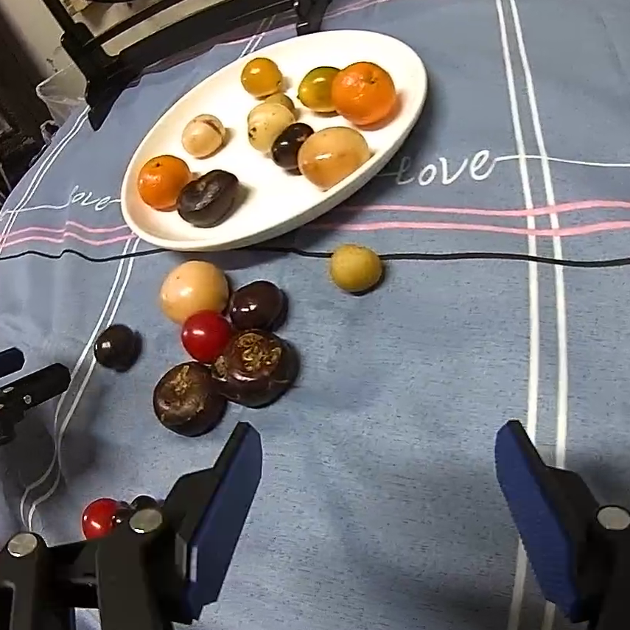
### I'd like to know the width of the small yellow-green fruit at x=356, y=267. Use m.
0.030

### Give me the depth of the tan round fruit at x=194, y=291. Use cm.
25.4

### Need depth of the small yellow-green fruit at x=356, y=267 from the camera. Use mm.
237

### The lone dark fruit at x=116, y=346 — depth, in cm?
26.6

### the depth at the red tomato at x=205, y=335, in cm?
23.7

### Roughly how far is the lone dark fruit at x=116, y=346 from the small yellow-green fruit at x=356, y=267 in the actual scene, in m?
0.173

